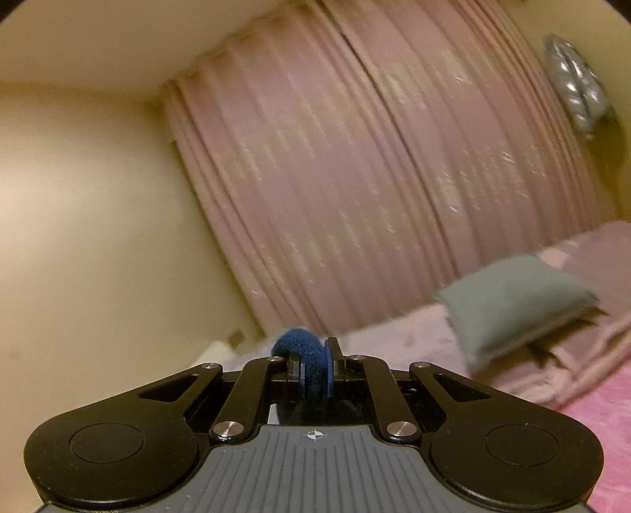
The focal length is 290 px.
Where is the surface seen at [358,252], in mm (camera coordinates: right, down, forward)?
(246, -118, 1609)

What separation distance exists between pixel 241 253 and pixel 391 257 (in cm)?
86.6

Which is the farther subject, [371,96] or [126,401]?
[371,96]

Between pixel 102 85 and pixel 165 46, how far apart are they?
0.406 meters

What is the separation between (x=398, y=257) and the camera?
5.209 feet

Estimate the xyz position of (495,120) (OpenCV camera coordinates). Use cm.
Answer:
(103.1, -87.0, 127.2)

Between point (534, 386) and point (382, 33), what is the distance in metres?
1.739

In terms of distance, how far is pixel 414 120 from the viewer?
135.4 centimetres

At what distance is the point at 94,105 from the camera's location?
1.063m

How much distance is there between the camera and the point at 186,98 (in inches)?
56.17

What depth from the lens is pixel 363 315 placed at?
1727mm

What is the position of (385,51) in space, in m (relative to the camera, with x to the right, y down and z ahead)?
(0.388, -1.211, 1.236)

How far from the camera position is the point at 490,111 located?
4.131 feet

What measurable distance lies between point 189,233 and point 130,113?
0.849m

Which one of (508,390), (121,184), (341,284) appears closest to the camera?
(508,390)

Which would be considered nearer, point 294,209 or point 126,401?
point 126,401

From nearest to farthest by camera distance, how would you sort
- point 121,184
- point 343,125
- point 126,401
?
point 126,401
point 121,184
point 343,125

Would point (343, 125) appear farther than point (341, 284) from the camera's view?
No

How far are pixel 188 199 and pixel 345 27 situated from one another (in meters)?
1.366

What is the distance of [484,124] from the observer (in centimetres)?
129.3

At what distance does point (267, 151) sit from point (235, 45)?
733mm

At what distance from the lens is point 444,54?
1189 millimetres

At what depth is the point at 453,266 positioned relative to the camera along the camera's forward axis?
1.559 m
